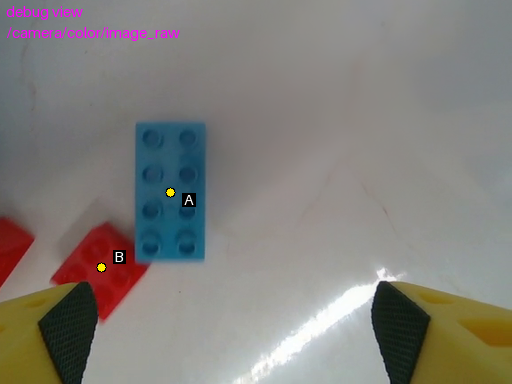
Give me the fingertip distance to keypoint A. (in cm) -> 7.5 centimeters
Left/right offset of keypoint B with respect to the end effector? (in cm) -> Left: 5.9 centimeters
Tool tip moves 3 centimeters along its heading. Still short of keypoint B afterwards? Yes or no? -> Yes
